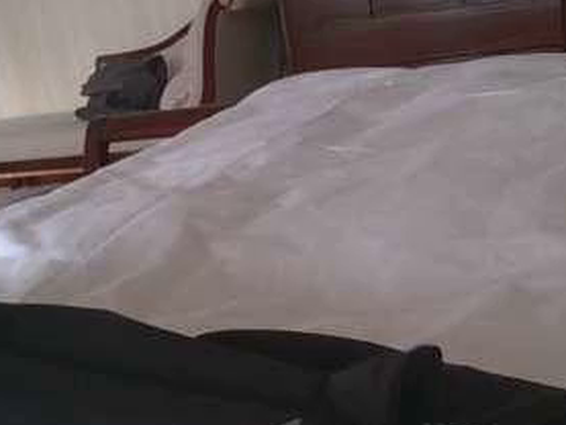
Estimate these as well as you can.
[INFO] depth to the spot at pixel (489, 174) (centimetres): 71
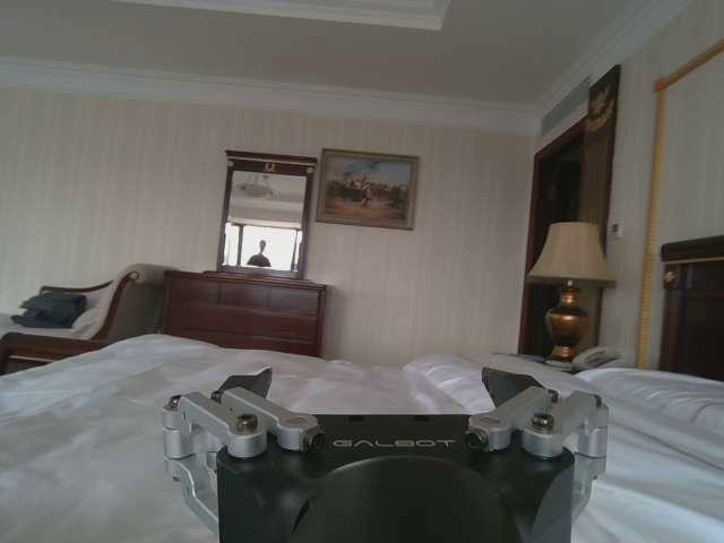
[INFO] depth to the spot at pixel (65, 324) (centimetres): 309
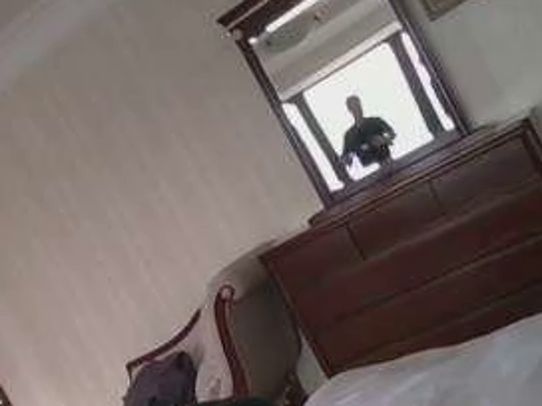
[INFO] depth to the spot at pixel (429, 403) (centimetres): 135
